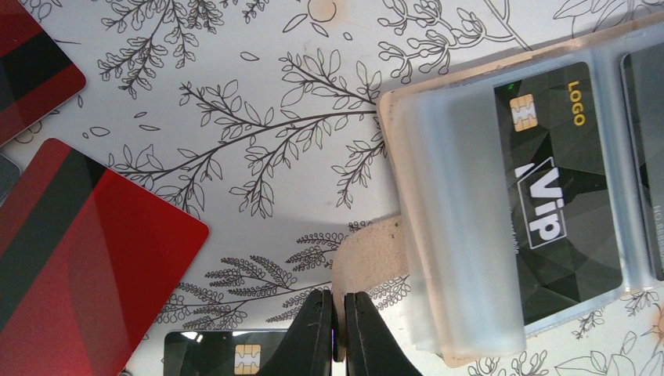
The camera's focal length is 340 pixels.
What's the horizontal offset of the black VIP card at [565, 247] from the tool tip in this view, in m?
0.080 to the right
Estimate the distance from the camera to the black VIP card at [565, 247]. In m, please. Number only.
0.119
